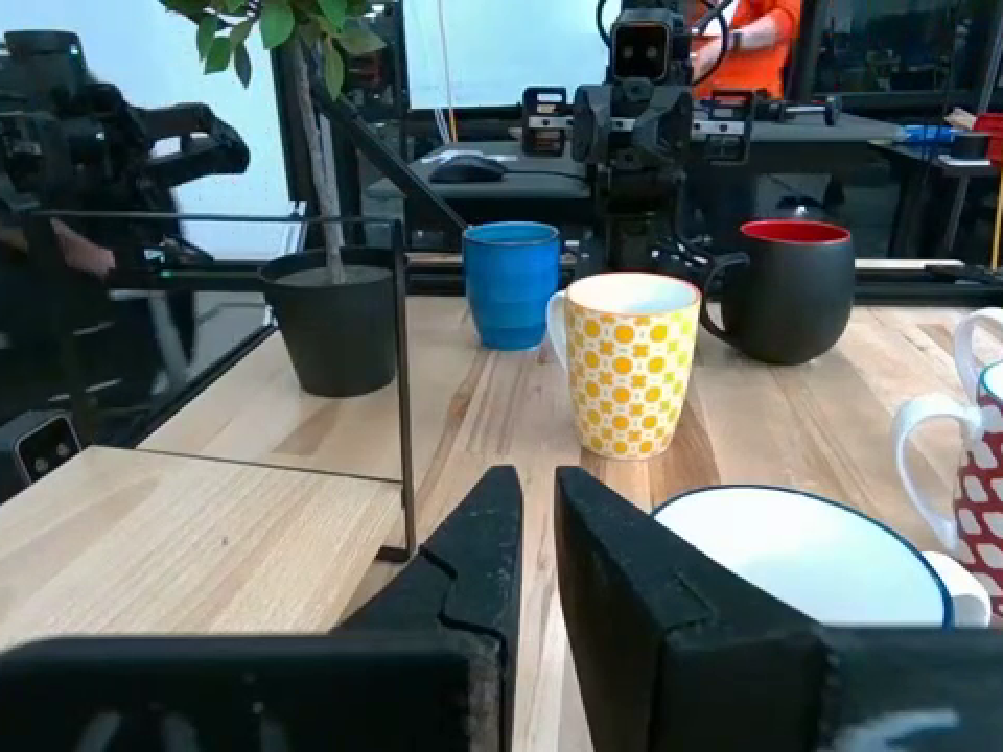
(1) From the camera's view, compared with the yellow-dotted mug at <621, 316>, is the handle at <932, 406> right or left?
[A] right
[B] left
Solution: [A]
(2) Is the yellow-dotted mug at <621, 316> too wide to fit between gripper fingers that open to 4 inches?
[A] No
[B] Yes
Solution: [A]
